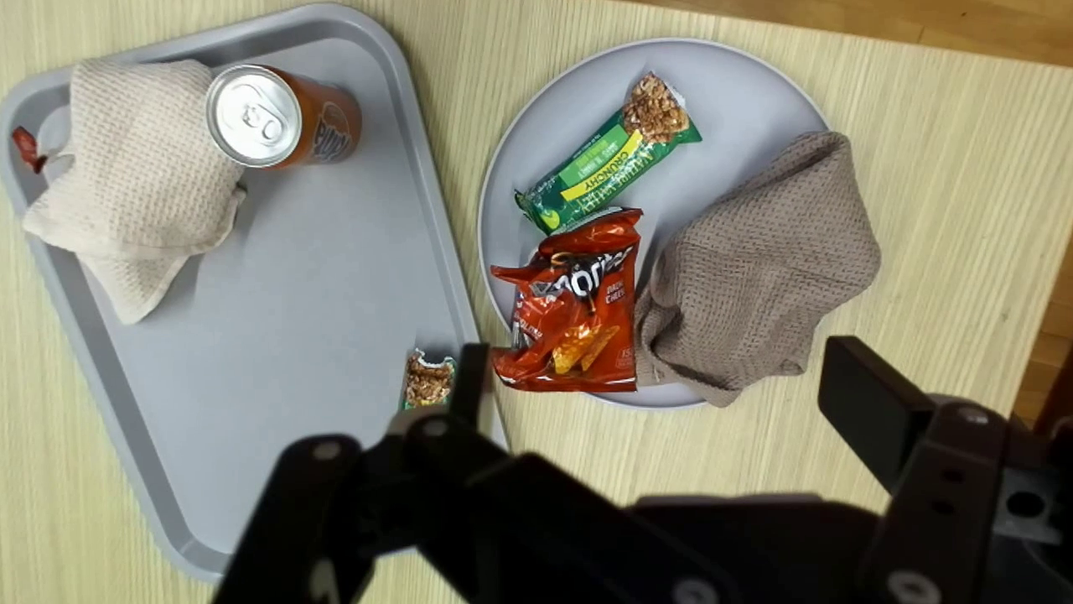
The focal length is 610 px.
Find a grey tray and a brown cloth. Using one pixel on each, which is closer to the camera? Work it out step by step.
Grey tray: at (258, 366), depth ≈ 47.9 cm
Brown cloth: at (773, 258), depth ≈ 39.9 cm
Depths: 39.9 < 47.9
Answer: brown cloth
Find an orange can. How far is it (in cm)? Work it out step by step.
Location: (285, 120)
Opposite edges: (284, 70), (284, 166)
Size in pixels = 166 − 70 = 96 px
Physical size ≈ 5.1 cm
Distance = focal length × physical size ÷ size in pixels = 610 × 5.1 ÷ 96 = 32.4 cm
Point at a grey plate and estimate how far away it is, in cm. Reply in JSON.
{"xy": [750, 110], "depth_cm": 42.5}
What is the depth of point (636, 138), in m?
0.409
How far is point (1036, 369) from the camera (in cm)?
120.5
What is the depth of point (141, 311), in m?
0.447
